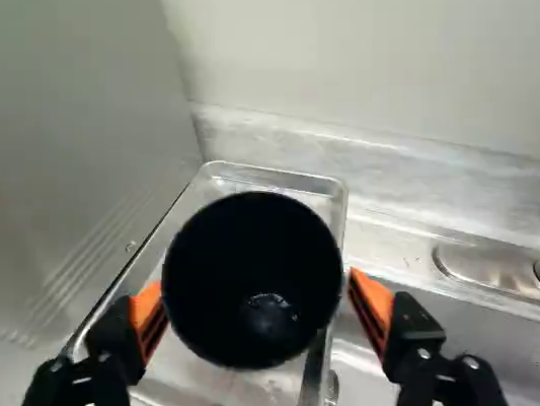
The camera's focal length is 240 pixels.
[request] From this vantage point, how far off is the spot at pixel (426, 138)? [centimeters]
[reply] About 32.8cm.
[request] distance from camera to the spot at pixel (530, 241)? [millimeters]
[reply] About 332mm.
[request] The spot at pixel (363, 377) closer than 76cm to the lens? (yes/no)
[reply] Yes.
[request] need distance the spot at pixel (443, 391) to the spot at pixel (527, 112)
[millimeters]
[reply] About 324mm.
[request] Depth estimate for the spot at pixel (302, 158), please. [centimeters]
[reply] About 37.3cm.
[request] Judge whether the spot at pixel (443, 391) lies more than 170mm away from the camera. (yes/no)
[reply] No.
